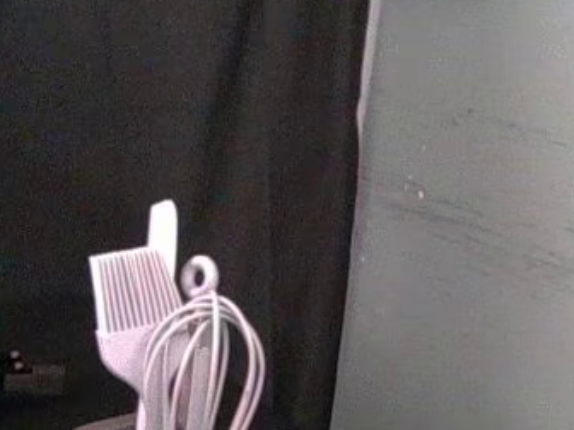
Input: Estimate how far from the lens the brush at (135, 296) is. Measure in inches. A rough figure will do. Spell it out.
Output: Eleven inches.
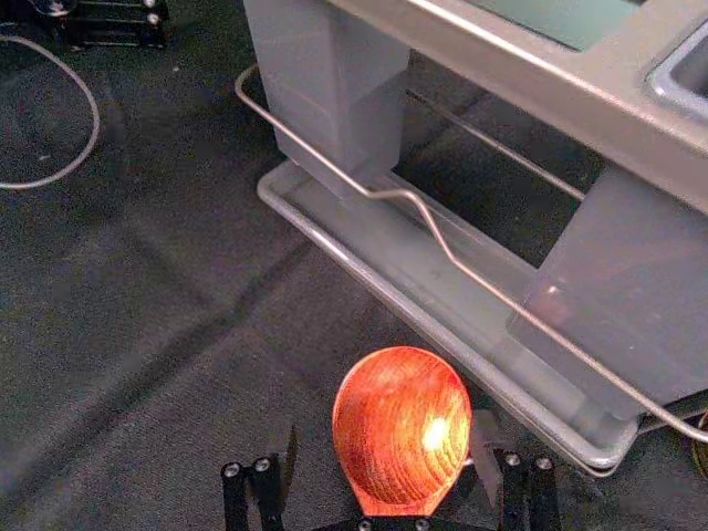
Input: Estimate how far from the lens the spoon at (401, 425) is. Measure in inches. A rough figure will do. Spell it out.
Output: Eight inches.
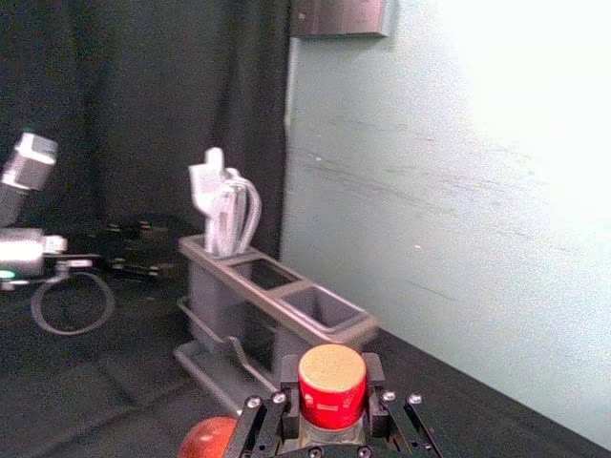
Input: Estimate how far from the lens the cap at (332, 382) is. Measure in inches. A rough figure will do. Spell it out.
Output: Five inches.
